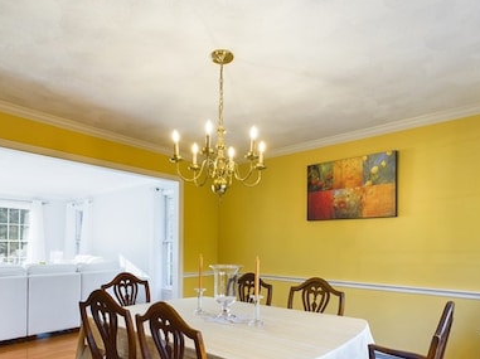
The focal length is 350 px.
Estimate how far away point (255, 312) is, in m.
2.191
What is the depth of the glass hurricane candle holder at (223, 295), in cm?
235.2
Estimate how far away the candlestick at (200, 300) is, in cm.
252.4
